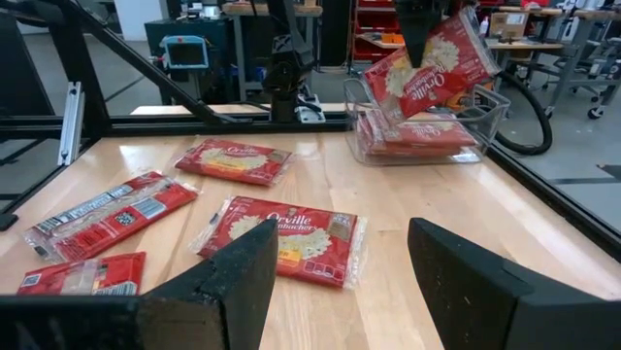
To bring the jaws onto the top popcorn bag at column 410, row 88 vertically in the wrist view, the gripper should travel 0.012 meters up.
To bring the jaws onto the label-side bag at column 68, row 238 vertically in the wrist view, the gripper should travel 0.130 meters down.
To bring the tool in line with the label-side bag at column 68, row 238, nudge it left.
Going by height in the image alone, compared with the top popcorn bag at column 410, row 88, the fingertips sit lower.
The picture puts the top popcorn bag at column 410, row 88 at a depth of 0.493 meters.
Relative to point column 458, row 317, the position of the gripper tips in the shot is higher.
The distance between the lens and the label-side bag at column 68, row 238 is 0.344 meters.
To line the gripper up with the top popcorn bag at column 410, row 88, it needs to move 0.144 meters to the right.
